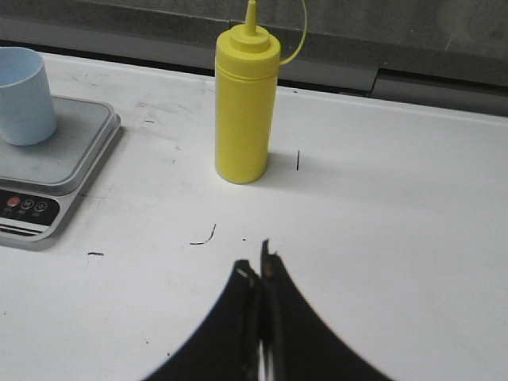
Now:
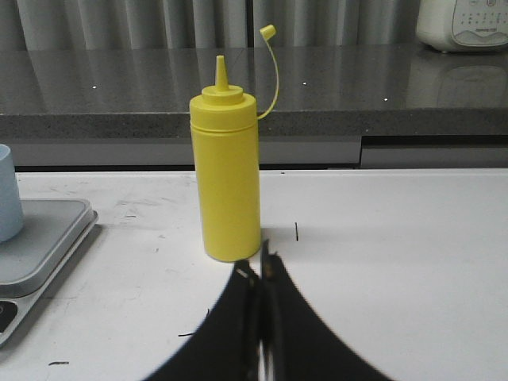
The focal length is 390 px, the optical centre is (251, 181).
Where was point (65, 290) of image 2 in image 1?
[96, 190]
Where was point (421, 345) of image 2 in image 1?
[378, 277]
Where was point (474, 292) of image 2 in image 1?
[434, 239]
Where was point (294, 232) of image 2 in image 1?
[295, 161]
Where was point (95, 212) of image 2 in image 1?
[118, 116]
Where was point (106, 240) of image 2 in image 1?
[128, 144]
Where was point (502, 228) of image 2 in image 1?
[479, 182]
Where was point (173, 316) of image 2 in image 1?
[186, 226]
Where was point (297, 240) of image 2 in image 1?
[297, 170]
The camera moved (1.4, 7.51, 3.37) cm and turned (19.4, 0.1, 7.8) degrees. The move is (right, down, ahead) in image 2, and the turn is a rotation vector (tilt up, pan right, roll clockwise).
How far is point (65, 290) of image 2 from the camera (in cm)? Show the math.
Match in image 1: (96, 190)
Lens distortion: small
Without the rotation = (96, 190) rotated by (-19.4, -0.1, -7.8) degrees = (95, 352)
Parallax in y = 352 - 290 = 62 px
Pixels from centre = 352 - 181 = 171 px
Depth = (focal length × move down - pixels from centre × move ahead) / parallax = (390 × 7.51 - 171 × 3.37) / 62 = (2928.9 - 576.27) / 62 = 2352.63 / 62 = 37.9 cm
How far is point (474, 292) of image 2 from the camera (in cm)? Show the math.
Match in image 1: (434, 239)
Lens distortion: small
Without the rotation = (434, 239) rotated by (-19.4, -0.1, -7.8) degrees = (469, 357)
Parallax in y = 357 - 292 = 65 px
Pixels from centre = 357 - 181 = 176 px
Depth = (focal length × move down - pixels from centre × move ahead) / parallax = (390 × 7.51 - 176 × 3.37) / 65 = (2928.9 - 593.12) / 65 = 2335.78 / 65 = 35.9 cm
